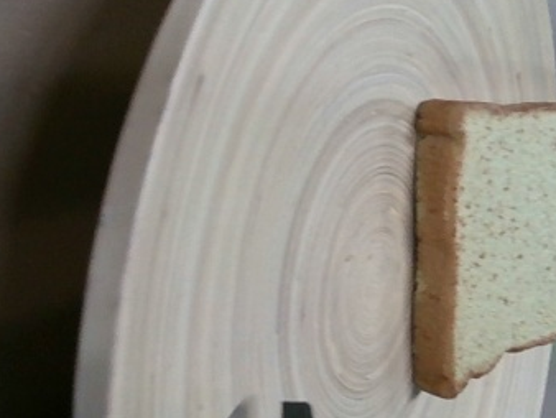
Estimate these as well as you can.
Prompt: Out of pixel (555, 413) and pixel (275, 343), which one is the farther away?
Response: pixel (555, 413)

Prompt: For pixel (515, 168) and pixel (229, 12), whose distance to the camera is larger?
Response: pixel (515, 168)

Prompt: Determine whether pixel (523, 366) or pixel (408, 334) is closer to the camera.
Response: pixel (408, 334)

